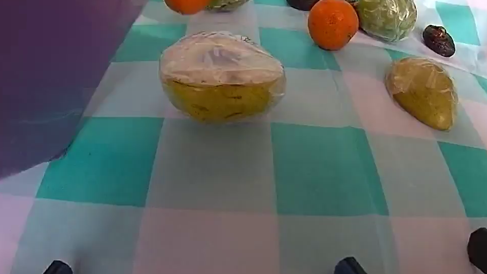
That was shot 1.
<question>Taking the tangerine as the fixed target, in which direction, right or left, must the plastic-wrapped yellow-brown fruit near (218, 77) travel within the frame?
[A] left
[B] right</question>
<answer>B</answer>
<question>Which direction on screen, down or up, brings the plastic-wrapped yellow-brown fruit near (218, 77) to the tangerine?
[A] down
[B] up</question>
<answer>B</answer>
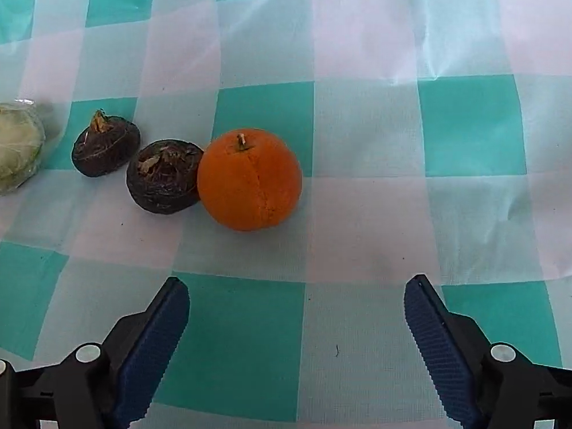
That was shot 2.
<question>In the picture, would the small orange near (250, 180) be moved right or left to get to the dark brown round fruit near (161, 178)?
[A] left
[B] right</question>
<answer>A</answer>
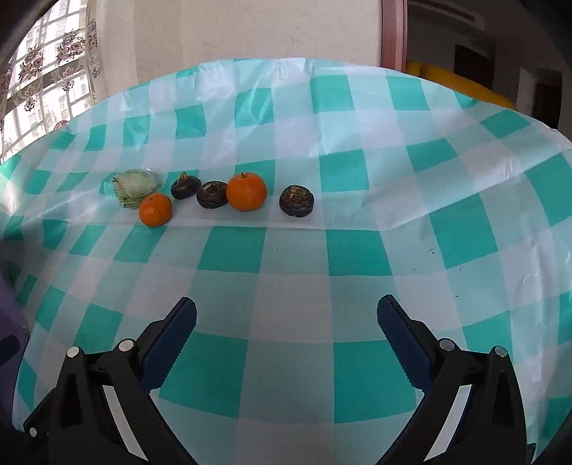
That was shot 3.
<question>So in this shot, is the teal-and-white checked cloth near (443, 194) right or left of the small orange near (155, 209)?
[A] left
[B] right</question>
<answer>B</answer>
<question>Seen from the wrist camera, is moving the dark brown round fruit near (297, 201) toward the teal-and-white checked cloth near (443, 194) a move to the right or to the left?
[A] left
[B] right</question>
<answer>B</answer>
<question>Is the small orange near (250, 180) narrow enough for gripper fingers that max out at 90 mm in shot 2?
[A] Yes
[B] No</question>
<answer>A</answer>
